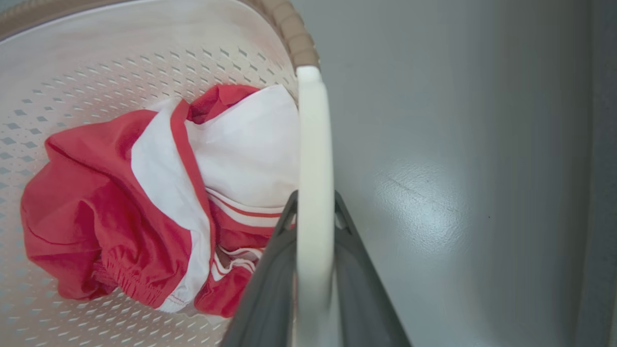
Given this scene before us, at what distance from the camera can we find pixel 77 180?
0.569 ft

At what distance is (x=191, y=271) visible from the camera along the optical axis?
0.174 meters

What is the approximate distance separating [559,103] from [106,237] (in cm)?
34.1

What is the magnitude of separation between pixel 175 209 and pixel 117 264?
5.6 cm

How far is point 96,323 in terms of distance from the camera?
0.189 m

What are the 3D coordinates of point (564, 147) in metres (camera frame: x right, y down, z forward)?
(0.190, -0.019, 0.182)

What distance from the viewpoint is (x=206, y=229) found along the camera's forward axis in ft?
0.568

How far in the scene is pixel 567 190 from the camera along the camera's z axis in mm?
179

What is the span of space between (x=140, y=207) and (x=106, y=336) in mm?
104

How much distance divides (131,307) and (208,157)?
0.143 meters

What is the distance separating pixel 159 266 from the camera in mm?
172

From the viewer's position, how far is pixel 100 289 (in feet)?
0.653

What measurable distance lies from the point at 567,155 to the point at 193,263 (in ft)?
0.917

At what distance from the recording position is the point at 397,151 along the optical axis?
20.3 centimetres

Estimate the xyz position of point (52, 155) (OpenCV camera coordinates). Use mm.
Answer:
(-194, -14, 183)

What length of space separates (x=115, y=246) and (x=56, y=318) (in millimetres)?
96

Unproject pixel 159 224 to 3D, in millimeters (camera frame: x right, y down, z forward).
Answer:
(-105, 36, 177)

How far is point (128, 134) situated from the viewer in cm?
17.5
